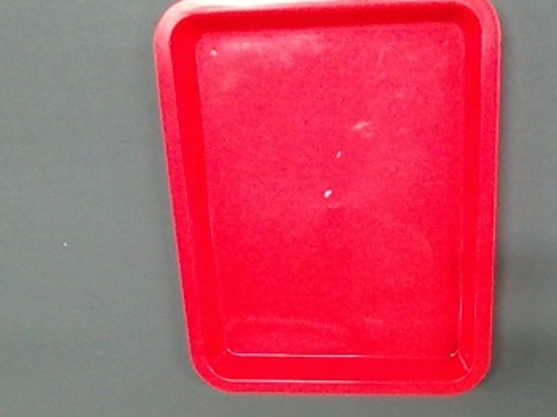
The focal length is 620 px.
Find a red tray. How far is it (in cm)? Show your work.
Position in the image: (332, 116)
Endpoints: (172, 190), (495, 190)
Size in the image = 495 − 172 = 323 px
Actual size ≈ 26.3 cm
Depth = focal length × actual size ÷ size in the image = 620 × 26.3 ÷ 323 = 50.5 cm
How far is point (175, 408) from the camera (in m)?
0.60
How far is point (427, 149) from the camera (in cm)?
50.6
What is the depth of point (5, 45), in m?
0.51
